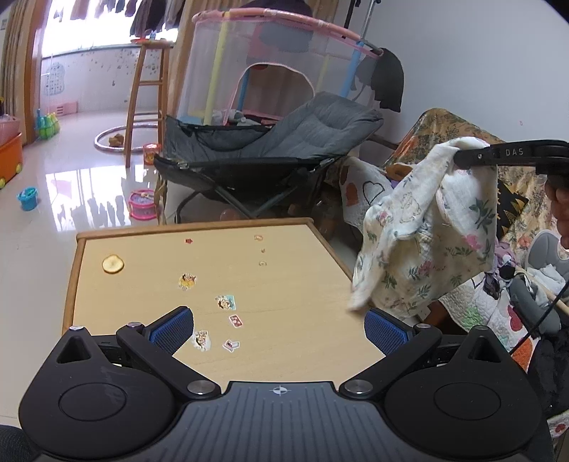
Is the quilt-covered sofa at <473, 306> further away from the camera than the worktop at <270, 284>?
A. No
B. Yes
B

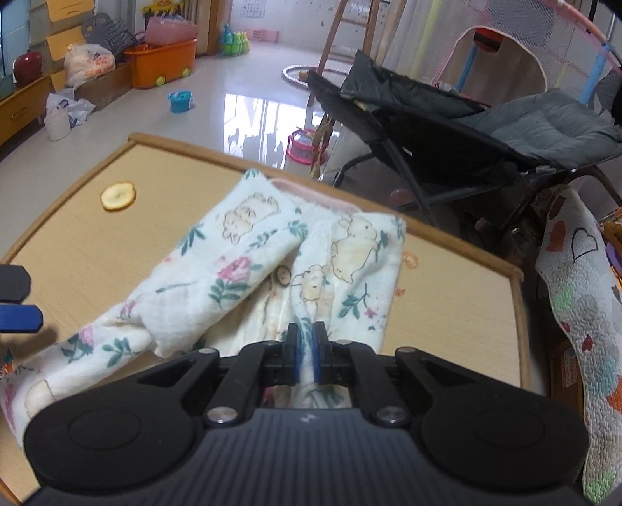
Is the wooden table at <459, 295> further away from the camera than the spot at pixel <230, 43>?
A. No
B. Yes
A

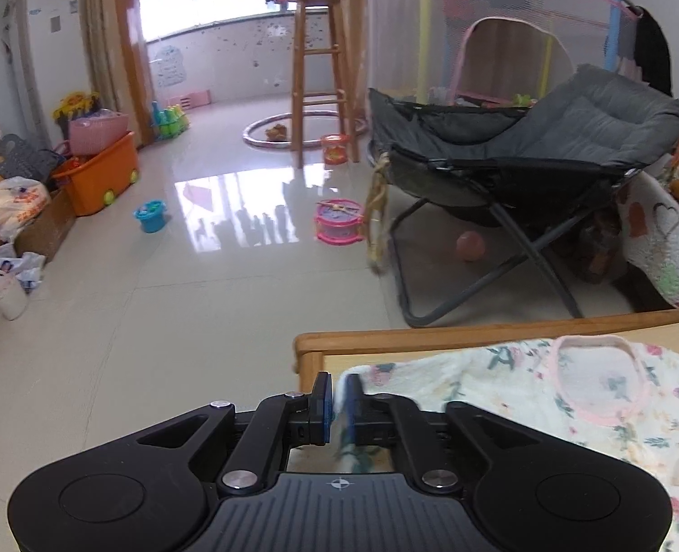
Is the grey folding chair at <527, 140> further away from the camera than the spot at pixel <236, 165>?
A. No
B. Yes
A

